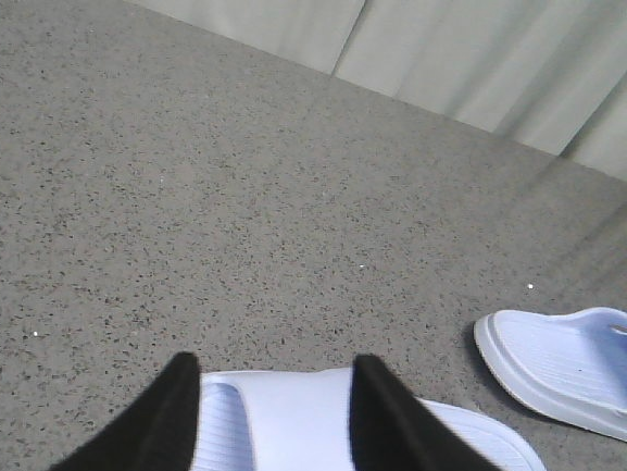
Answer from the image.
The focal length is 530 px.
distance left right from fingers to the slipper at (x=560, y=363)?

20.1cm right

if the hand moves 10cm straight ahead, does it still fall short of the slipper at (x=560, y=363)
(Y/N)

Y

